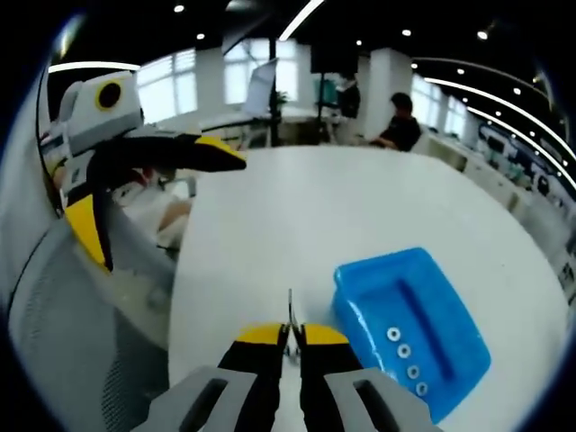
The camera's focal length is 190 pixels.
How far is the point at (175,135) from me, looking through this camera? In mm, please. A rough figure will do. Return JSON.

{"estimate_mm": 130}

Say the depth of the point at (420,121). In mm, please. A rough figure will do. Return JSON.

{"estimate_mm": 3421}

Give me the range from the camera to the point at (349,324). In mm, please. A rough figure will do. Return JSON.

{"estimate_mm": 150}

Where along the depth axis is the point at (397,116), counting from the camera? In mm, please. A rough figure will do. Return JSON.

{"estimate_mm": 1406}

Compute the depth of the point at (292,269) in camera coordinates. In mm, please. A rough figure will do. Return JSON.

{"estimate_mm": 235}

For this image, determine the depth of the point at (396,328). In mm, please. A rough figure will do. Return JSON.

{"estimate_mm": 164}

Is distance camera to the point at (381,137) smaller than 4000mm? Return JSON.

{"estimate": true}

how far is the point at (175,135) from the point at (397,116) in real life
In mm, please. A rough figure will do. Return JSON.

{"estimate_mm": 2000}

